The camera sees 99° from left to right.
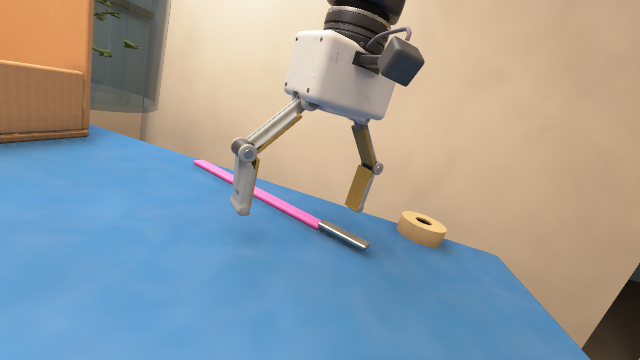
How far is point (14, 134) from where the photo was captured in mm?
359

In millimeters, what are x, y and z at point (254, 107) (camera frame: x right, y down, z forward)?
(-347, -384, 1463)

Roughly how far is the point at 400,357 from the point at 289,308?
8.9cm

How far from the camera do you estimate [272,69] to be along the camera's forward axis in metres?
1.402

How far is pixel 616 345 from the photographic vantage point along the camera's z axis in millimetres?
1666

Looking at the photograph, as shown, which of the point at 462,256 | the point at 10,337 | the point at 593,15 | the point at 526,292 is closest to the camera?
the point at 10,337

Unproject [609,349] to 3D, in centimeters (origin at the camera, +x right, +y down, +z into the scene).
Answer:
(168.3, 98.6, 160.6)

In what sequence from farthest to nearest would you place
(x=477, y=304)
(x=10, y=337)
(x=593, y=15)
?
1. (x=593, y=15)
2. (x=477, y=304)
3. (x=10, y=337)

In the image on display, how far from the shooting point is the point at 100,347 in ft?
0.499

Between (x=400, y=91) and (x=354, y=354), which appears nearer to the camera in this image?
(x=354, y=354)

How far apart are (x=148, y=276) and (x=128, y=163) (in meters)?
0.259

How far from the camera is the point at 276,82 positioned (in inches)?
55.63

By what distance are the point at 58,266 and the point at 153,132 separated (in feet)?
5.380

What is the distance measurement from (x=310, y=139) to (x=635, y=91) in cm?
141.9

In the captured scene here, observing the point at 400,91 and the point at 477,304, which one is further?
the point at 400,91

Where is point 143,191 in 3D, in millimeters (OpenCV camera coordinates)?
(-213, 14, 333)

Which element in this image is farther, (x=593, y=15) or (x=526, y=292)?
(x=593, y=15)

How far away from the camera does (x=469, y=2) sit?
1193mm

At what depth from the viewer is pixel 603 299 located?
1.381 metres

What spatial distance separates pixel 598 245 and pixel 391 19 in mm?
1725

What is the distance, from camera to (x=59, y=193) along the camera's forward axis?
0.922 ft

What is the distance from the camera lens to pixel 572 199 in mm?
1301

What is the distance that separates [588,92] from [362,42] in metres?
1.495
